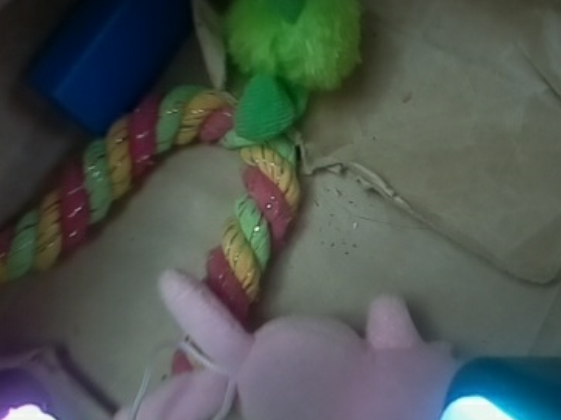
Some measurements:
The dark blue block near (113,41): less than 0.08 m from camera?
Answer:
No.
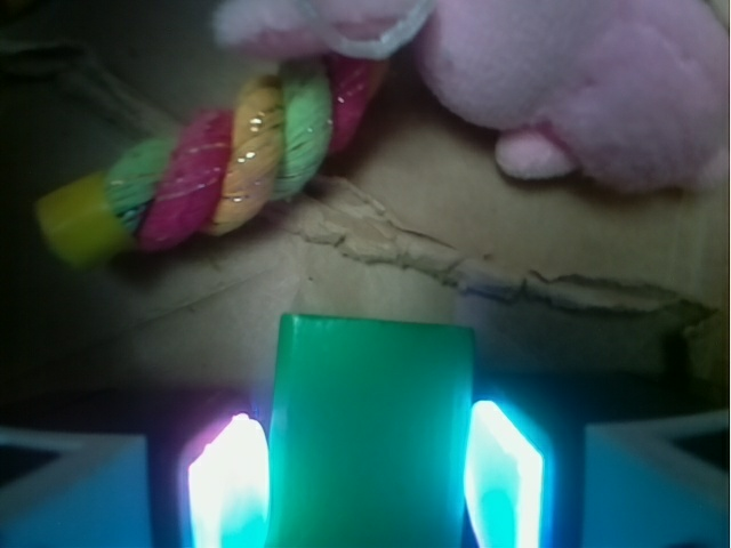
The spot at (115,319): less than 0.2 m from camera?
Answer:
Yes.
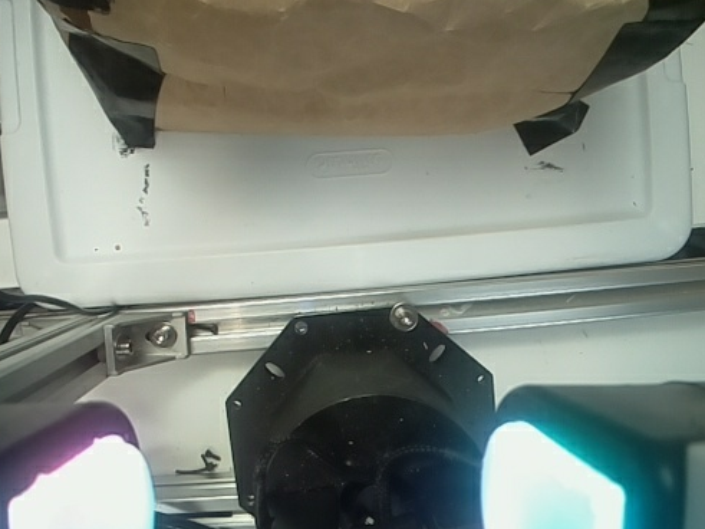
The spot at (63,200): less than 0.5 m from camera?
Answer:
Yes.
